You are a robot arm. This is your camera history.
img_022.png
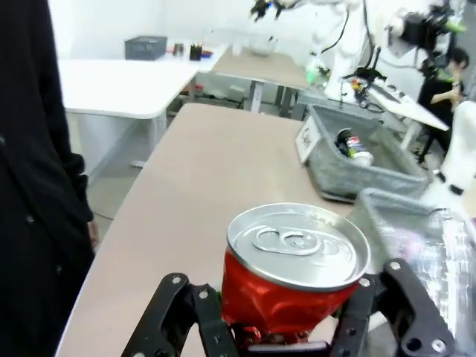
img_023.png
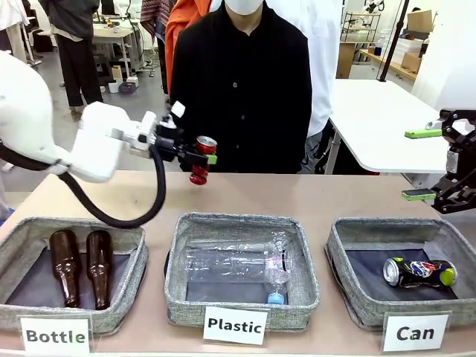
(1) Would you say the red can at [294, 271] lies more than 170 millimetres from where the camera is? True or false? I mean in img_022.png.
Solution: False
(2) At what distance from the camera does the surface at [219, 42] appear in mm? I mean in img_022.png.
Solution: 2648
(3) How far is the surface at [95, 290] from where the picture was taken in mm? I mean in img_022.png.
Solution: 276
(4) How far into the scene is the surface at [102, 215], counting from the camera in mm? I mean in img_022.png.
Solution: 1529
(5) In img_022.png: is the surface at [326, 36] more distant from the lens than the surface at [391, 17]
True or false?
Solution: True
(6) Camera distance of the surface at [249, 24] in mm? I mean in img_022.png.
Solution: 2473
